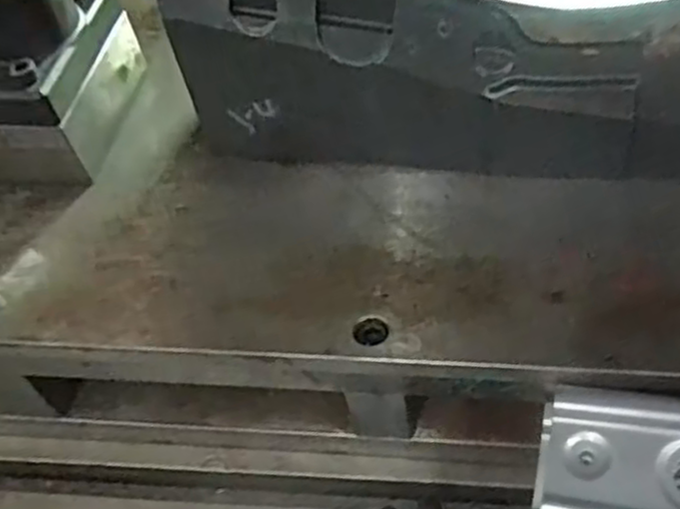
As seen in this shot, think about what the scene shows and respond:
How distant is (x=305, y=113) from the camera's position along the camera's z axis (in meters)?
0.506

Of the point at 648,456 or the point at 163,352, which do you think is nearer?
the point at 648,456

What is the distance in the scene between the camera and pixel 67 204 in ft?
1.771

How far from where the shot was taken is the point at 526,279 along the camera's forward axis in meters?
0.446

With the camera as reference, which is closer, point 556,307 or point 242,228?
point 556,307

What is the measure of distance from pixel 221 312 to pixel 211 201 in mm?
93

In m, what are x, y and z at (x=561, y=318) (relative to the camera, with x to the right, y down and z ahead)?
(0.131, 0.038, 0.425)

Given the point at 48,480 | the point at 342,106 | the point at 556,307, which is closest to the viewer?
the point at 556,307

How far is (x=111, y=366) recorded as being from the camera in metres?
0.474

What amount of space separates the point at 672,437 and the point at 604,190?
171 millimetres

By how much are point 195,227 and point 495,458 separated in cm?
25.4

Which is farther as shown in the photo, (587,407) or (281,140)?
(281,140)

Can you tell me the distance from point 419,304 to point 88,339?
0.197 meters

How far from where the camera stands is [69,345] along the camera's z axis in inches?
18.45

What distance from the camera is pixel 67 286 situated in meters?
0.492

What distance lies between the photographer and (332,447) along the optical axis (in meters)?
0.524

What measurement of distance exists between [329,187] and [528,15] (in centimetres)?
17.0

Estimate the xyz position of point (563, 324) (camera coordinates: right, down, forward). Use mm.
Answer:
(131, 41, 422)

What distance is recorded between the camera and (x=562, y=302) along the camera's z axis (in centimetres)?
43.2

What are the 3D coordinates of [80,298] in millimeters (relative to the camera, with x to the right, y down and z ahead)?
(-155, 29, 483)

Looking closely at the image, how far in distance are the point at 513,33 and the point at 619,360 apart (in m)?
0.200

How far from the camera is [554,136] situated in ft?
1.531

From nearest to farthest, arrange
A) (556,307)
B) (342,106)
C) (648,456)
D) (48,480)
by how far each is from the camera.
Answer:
1. (648,456)
2. (556,307)
3. (342,106)
4. (48,480)
